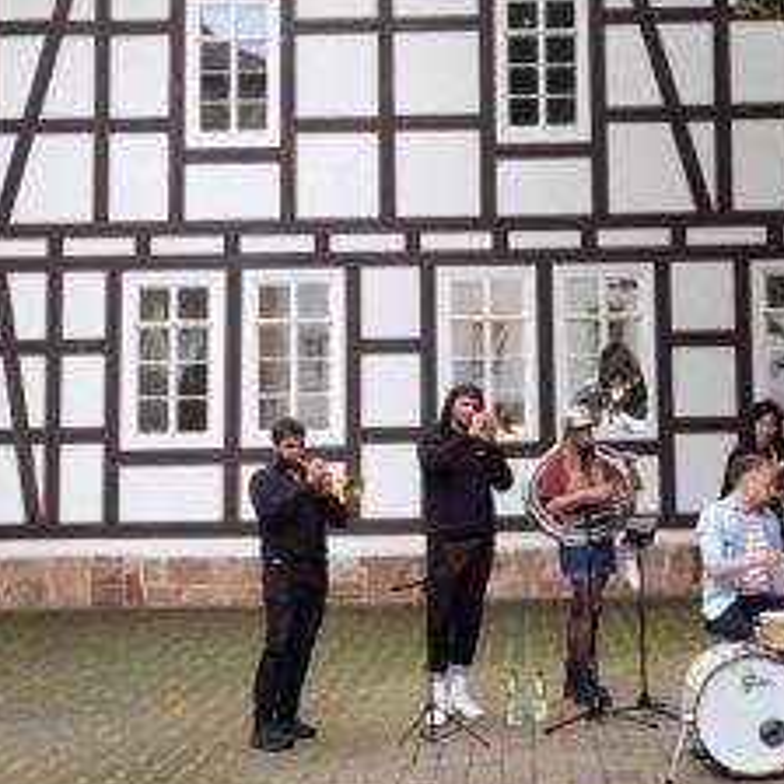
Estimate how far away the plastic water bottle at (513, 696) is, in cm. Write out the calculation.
Endpoints: (511, 666), (515, 728)
Real span ≈ 33.8 cm
Span in pixels = √((515 - 511)² + (728 - 666)²) = 62 px
Focal length ≈ 1560 px
Distance = focal length · real span / span in pixels = 1560 · 33.8 / 62 = 850.5 cm
